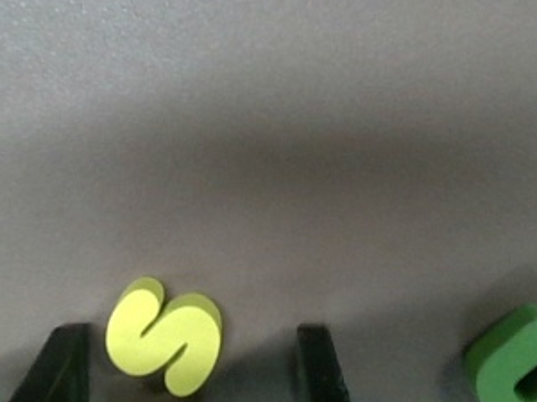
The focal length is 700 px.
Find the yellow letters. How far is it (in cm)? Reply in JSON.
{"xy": [165, 336], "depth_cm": 14.8}
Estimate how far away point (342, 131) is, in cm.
15.1
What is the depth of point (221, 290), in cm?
15.4
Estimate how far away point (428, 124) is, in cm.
15.1
